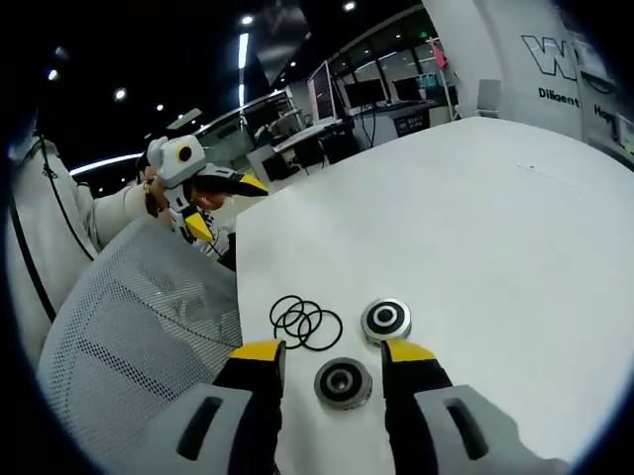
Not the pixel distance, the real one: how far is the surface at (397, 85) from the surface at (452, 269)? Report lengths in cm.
362.7 centimetres
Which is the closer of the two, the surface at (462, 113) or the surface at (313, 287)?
The surface at (313, 287)
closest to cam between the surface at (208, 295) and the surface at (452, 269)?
The surface at (452, 269)
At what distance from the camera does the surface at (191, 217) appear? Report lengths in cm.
22.8 centimetres
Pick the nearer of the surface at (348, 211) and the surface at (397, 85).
The surface at (348, 211)
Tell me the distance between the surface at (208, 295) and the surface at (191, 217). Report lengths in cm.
11.4 centimetres
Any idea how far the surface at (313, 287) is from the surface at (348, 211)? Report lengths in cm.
16.2 centimetres
